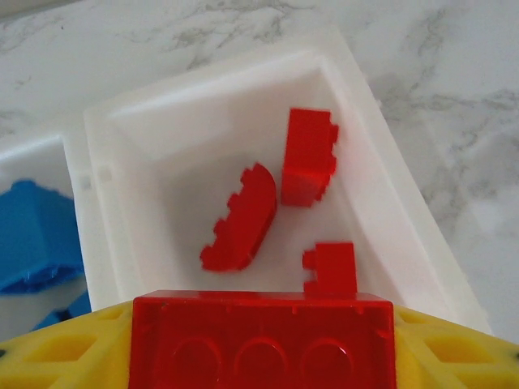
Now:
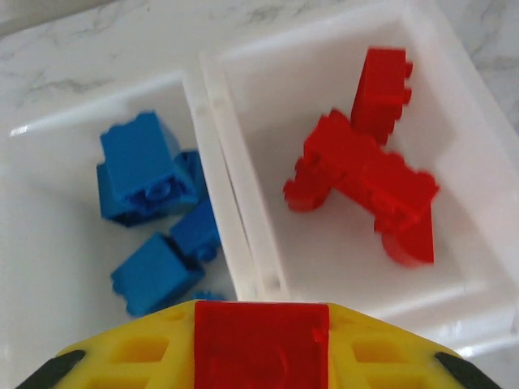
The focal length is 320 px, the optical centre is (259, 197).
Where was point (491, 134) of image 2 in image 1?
[410, 220]
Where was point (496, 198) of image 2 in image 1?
[418, 285]
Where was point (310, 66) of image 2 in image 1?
[224, 118]
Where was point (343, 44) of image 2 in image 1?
[258, 95]
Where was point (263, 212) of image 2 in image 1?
hidden
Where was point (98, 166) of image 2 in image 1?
out of view
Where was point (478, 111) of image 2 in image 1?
[397, 191]
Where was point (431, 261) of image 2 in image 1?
hidden
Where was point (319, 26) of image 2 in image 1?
[226, 80]
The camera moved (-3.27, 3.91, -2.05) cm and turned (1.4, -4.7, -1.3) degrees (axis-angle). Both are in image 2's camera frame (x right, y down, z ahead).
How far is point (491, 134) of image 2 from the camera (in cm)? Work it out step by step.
Match in image 1: (410, 220)
Lens distortion: small
Corrected for the turn = (410, 220) rotated by (-1.4, 4.7, 1.3) degrees = (443, 233)
Parallax in y = 233 - 134 = 99 px
Pixels from centre = 233 - 197 = 36 px
Depth = (focal length * move down - pixels from centre * move ahead) / parallax = (320 * 3.91 - 36 * (-2.05)) / 99 = (1251.2 - (-73.8)) / 99 = 1325 / 99 = 13.4 cm
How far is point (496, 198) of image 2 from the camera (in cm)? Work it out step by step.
Match in image 1: (418, 285)
Lens distortion: small
Corrected for the turn = (418, 285) rotated by (-1.4, 4.7, 1.3) degrees = (451, 302)
Parallax in y = 302 - 198 = 104 px
Pixels from centre = 302 - 197 = 105 px
Depth = (focal length * move down - pixels from centre * move ahead) / parallax = (320 * 3.91 - 105 * (-2.05)) / 104 = (1251.2 - (-215.25)) / 104 = 1466.45 / 104 = 14.1 cm
